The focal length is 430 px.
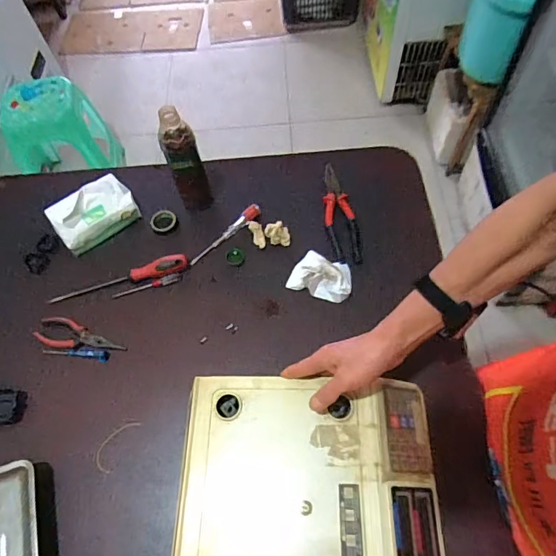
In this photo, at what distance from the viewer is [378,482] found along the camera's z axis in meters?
0.533

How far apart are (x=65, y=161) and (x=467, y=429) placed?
6.163ft

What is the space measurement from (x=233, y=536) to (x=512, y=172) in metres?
1.396

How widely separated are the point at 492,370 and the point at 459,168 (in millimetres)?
1299

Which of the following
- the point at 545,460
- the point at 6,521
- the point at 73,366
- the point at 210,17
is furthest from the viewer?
the point at 210,17

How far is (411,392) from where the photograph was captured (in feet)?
1.987

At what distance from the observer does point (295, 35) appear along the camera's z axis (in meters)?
2.217

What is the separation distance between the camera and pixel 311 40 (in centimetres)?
221.7

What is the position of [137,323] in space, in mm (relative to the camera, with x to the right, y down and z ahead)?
(-235, 76, 724)

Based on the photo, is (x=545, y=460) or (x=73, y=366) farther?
(x=73, y=366)

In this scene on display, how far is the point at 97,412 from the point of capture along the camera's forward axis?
0.666 metres

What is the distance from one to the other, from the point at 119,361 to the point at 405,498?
1.526 ft

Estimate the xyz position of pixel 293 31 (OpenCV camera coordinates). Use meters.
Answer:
(0.080, -1.264, 2.217)

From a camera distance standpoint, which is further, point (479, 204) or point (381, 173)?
point (479, 204)

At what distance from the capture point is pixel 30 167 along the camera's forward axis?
175.7cm

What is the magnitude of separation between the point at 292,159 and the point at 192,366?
17.51 inches

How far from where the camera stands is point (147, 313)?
0.730 meters

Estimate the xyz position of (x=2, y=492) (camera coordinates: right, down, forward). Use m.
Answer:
(-0.370, 0.288, 0.581)

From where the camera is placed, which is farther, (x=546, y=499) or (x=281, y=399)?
(x=281, y=399)

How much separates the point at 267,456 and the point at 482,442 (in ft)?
1.089

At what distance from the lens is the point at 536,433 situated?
0.450 m

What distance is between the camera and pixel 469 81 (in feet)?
5.044

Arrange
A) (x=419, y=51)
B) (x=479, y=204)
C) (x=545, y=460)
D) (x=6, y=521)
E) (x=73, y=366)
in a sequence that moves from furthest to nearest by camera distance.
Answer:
(x=419, y=51) > (x=479, y=204) > (x=73, y=366) > (x=6, y=521) > (x=545, y=460)
